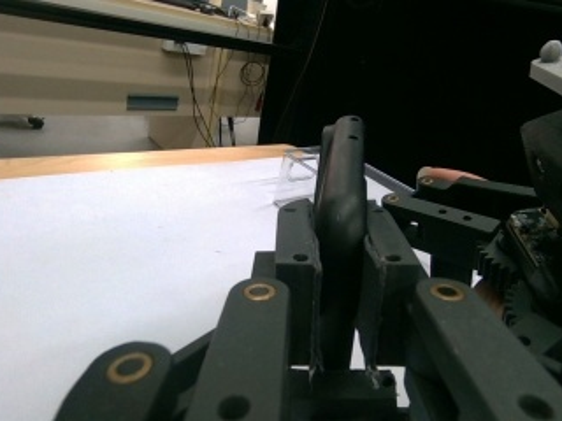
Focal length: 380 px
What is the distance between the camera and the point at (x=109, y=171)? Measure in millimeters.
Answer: Somewhere near 480mm.
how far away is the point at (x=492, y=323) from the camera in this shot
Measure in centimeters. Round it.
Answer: Its depth is about 6cm.
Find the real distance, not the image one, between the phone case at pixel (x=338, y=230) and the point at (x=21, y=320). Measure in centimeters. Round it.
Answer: approx 27cm
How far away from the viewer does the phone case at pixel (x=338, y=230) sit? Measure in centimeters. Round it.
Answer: 9cm.
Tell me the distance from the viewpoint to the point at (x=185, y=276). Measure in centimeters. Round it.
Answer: The camera is 34cm from the point at (x=185, y=276).
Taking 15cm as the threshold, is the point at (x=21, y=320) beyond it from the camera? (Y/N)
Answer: Y.
